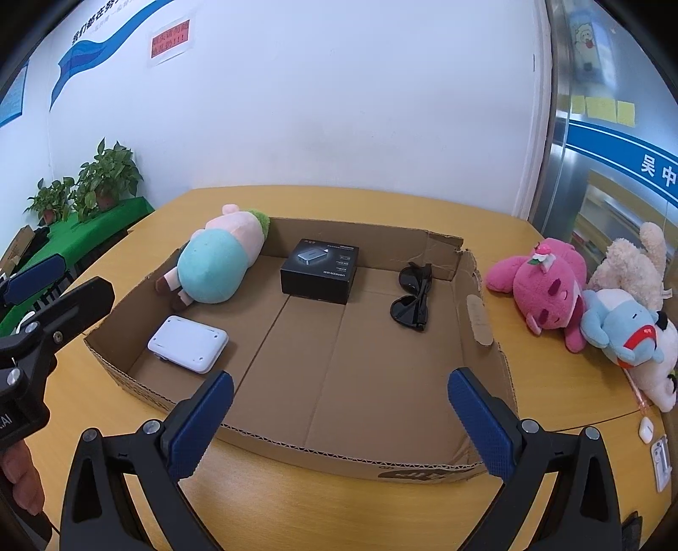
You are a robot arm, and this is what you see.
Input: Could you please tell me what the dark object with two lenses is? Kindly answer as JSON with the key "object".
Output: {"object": "sunglasses"}
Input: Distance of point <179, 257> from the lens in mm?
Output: 336
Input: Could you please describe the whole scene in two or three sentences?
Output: A shallow cardboard box sits in front of a white wall, holding a plush toy, a small black box, a pair of dark sunglasses and a white rectangular object. More plush toys are gathered to the right, and potted plants stand on a green-covered table to the left. Dark gripper parts with blue pads reach in from the bottom and left edges.
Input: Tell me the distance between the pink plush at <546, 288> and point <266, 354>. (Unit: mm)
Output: 398
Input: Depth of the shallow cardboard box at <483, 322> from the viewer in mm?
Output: 252
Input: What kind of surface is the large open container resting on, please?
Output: A light wood-coloured table
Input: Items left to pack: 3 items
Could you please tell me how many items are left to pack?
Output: 3 items
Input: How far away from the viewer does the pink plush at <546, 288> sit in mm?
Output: 292
